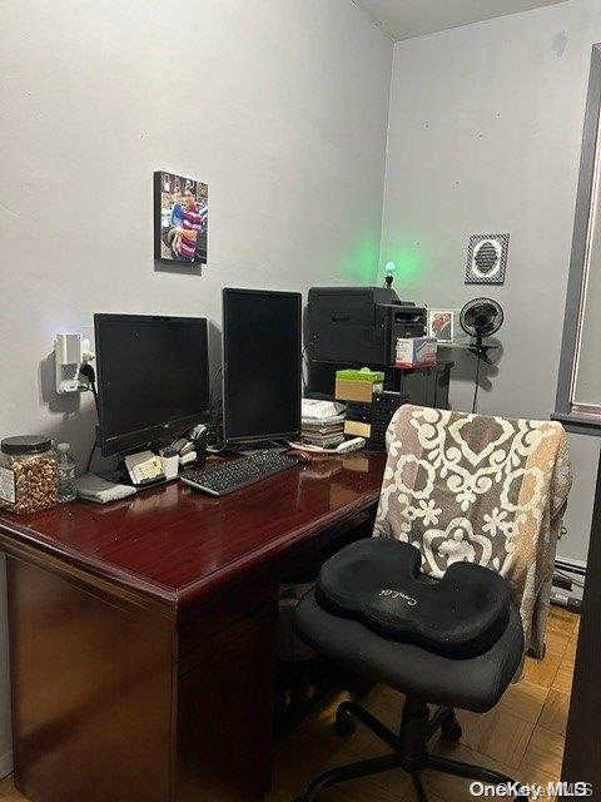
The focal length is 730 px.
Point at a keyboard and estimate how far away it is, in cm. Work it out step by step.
Position in the image: (239, 471)
Edges: (187, 484), (302, 458)
Size in the image = √((302 - 187)² + (484 - 458)²) = 118 px
Real size ≈ 35.5 cm
Depth = focal length · real size / size in the image = 730 · 35.5 / 118 = 219.6 cm
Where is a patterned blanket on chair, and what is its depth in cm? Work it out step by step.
Position in the image: (478, 498)
Edges: (398, 410), (551, 583)
Size in the image = √((551 - 398)² + (583 - 410)²) = 231 px
Real size ≈ 63.2 cm
Depth = focal length · real size / size in the image = 730 · 63.2 / 231 = 199.7 cm
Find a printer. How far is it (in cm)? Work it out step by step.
Position in the image: (359, 325)
Edges: (308, 326), (425, 322)
Size in the image = √((425 - 308)² + (326 - 322)²) = 117 px
Real size ≈ 45.1 cm
Depth = focal length · real size / size in the image = 730 · 45.1 / 117 = 281.4 cm
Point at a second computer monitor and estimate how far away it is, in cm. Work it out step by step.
Position in the image: (262, 365)
Edges: (261, 439), (262, 291)
Size in the image = √((262 - 261)² + (439 - 291)²) = 148 px
Real size ≈ 50.5 cm
Depth = focal length · real size / size in the image = 730 · 50.5 / 148 = 249.1 cm
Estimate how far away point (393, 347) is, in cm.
272.3
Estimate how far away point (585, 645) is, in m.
1.041
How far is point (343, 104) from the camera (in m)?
3.029
